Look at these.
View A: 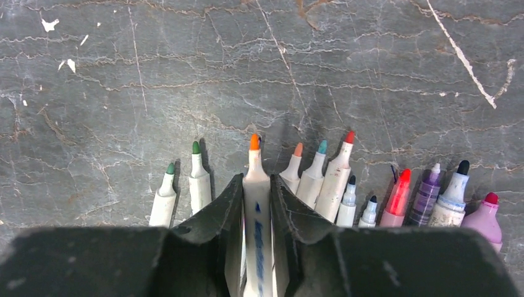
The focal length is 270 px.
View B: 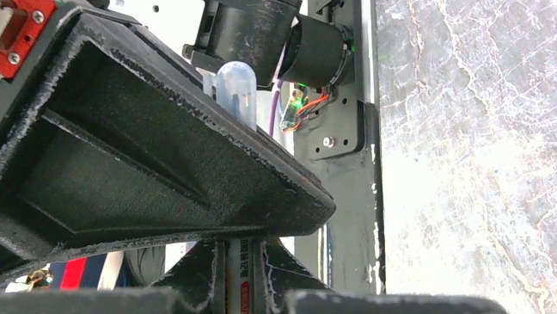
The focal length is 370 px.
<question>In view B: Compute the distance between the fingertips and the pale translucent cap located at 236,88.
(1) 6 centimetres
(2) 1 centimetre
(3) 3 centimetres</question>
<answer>1</answer>
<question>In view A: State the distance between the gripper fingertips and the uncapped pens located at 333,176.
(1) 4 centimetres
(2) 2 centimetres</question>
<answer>1</answer>
